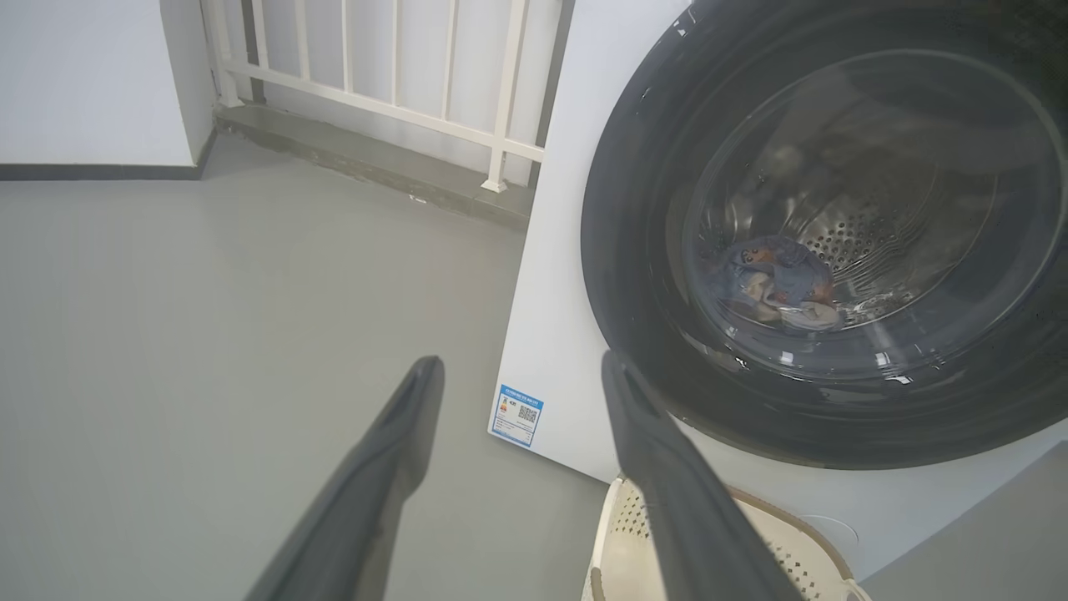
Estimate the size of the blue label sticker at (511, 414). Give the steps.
True size ≈ 6.8 cm
Opposite edges: (495, 409), (538, 423)
Apparent size = sqrt((538 - 495)^2 + (423 - 409)^2) = 45 px
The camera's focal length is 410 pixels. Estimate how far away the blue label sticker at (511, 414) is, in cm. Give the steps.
Distance = focal length * true size / apparent size = 410 * 6.8 / 45 = 62.0 cm
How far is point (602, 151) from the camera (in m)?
0.36
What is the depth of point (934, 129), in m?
0.32
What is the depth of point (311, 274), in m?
0.95
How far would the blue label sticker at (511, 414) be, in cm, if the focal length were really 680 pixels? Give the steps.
Distance = focal length * true size / apparent size = 680 * 6.8 / 45 = 102.8 cm
